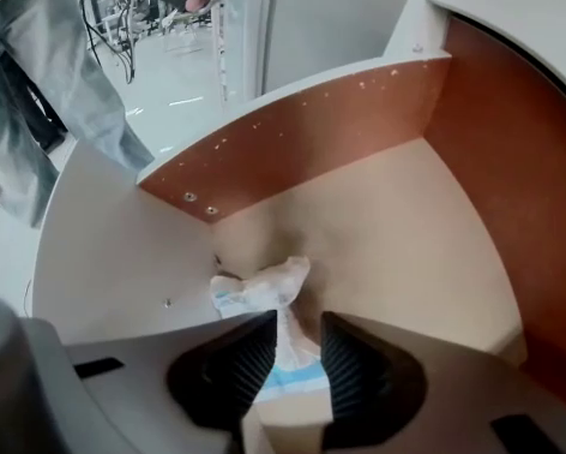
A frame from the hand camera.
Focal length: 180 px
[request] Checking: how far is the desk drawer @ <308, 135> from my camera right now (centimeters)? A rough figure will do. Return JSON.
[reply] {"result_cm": 14}
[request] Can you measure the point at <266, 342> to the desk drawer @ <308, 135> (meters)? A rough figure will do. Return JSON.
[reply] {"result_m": 0.15}
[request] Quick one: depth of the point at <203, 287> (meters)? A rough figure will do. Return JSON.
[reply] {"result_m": 0.17}
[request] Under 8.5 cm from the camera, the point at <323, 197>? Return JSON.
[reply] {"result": false}
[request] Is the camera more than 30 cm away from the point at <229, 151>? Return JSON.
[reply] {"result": false}
